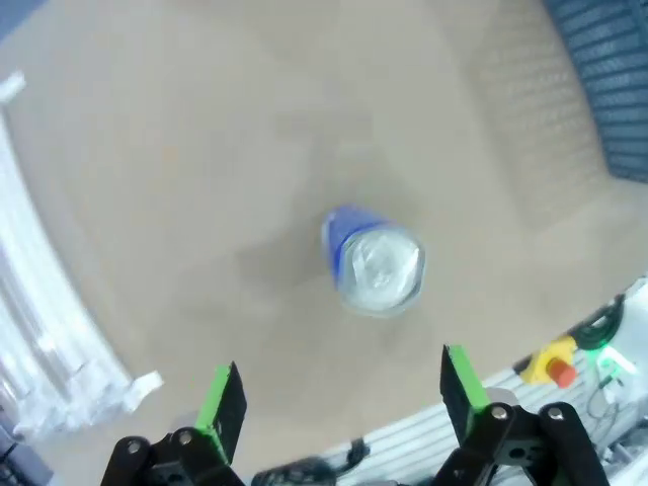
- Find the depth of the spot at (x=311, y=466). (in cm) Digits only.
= 53.3
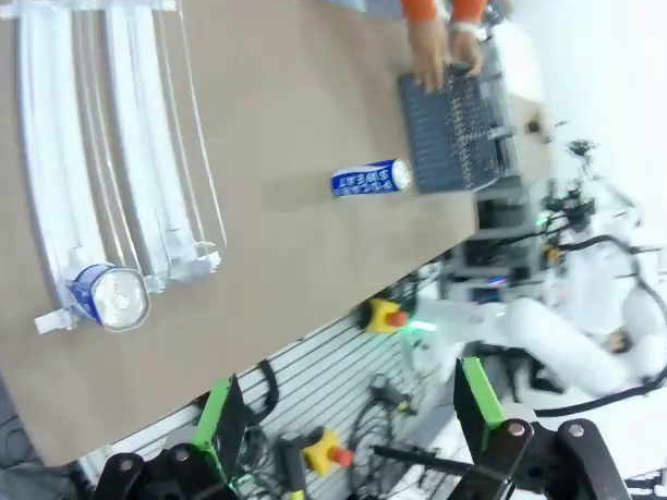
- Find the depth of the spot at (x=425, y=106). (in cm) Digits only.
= 84.0
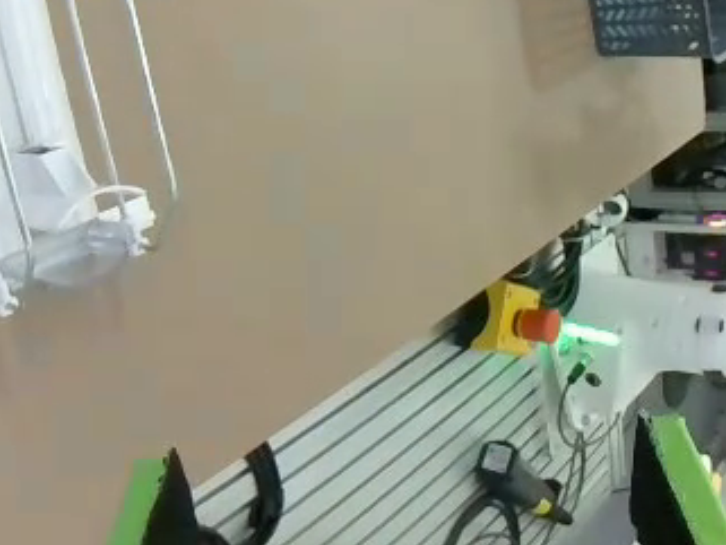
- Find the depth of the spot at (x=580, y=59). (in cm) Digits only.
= 77.9
